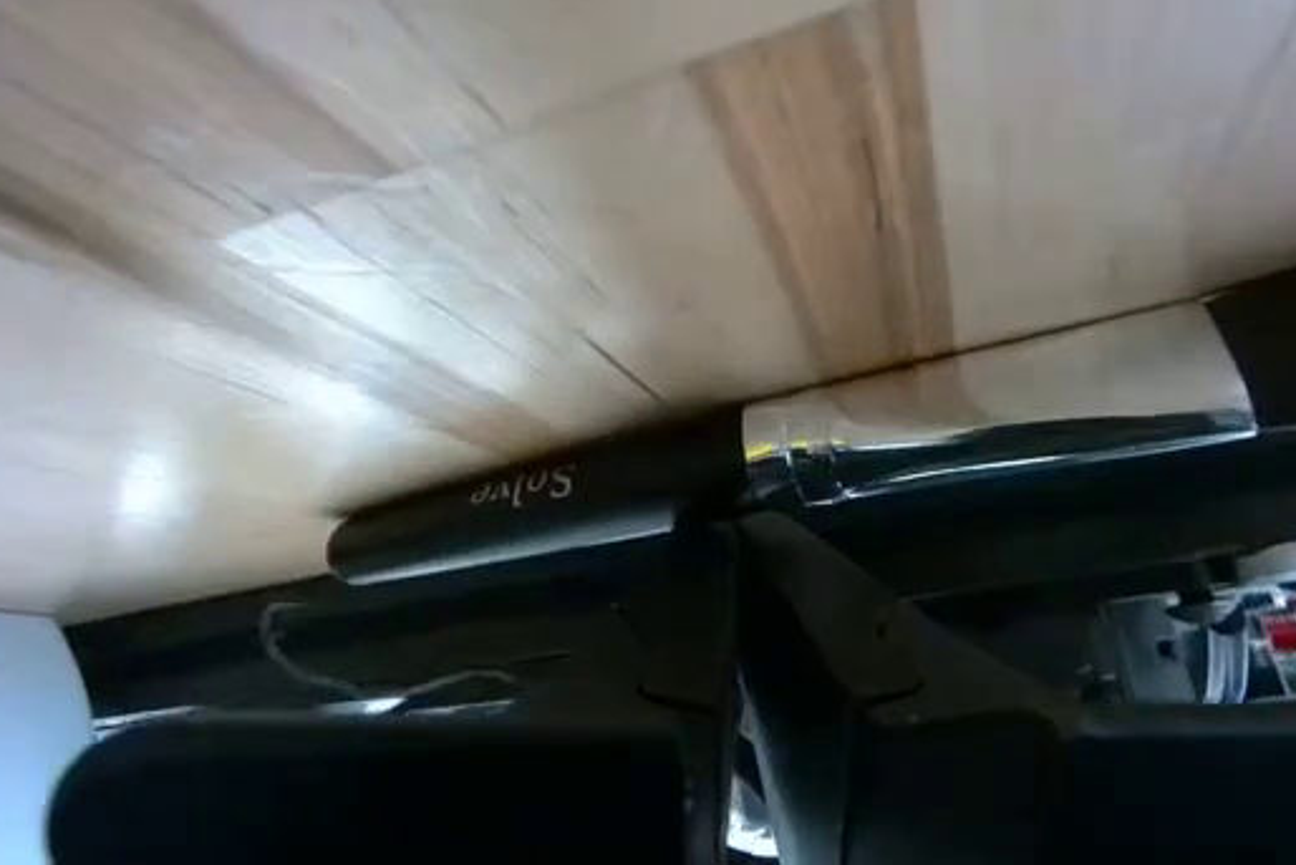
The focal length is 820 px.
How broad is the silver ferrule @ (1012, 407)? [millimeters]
14 mm.
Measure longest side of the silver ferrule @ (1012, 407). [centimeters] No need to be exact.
5 cm.
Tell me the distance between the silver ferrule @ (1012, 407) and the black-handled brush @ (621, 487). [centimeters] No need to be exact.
5 cm.
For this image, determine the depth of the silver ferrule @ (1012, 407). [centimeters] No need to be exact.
9 cm.
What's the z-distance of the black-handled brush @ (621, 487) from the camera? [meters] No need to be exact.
0.10 m.
